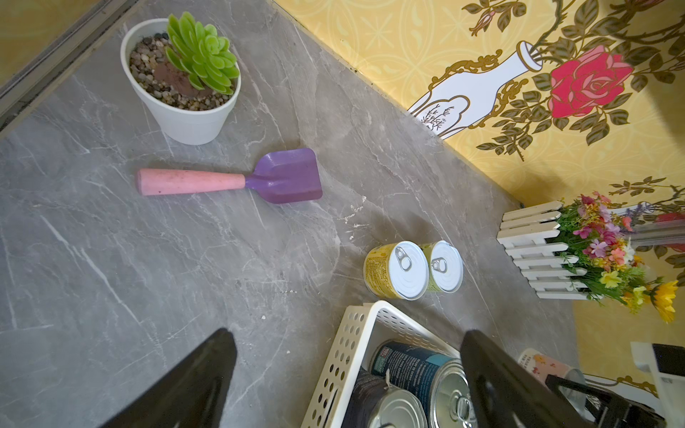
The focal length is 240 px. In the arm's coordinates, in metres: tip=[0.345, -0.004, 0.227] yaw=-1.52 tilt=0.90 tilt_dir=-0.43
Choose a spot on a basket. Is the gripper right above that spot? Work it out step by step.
Basket: pixel (343, 353)
Spot straight below the gripper: (248, 305)
Gap right in the picture ≈ 0.104 m
Gap up in the picture ≈ -0.052 m
Picture right, in the arm's axes = (cos(yaw), sin(yaw)) = (cos(-1.52), sin(-1.52)) = (0.051, -0.999)
Picture up, in the arm's axes = (-sin(yaw), cos(yaw)) = (0.999, 0.051)
Move = gap right × picture right + gap up × picture up = 0.104 × (0.051, -0.999) + (-0.052) × (0.999, 0.051) = (-0.047, -0.107) m
New position = tip + move = (0.345, -0.004) + (-0.047, -0.107) = (0.298, -0.111) m
Distance to move = √((-0.047)² + (-0.107)²) = 0.117 m
Lined up (within 0.02 m)? 0.117 ≥ 0.02, so no
